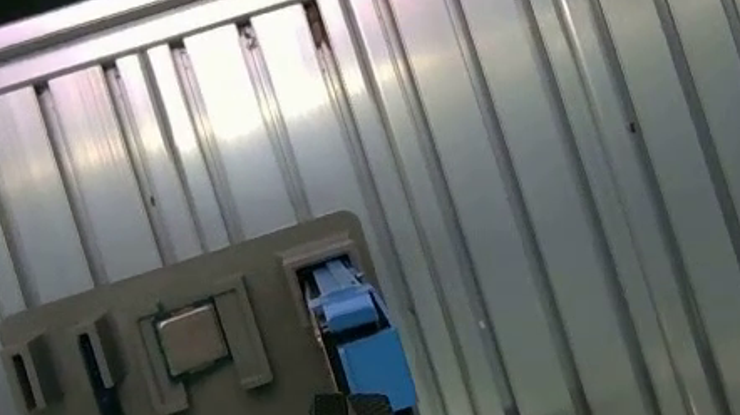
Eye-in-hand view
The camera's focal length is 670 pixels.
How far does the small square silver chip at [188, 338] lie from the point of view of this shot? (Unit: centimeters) around 35.6 cm
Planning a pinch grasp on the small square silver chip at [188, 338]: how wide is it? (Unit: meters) around 0.033 m
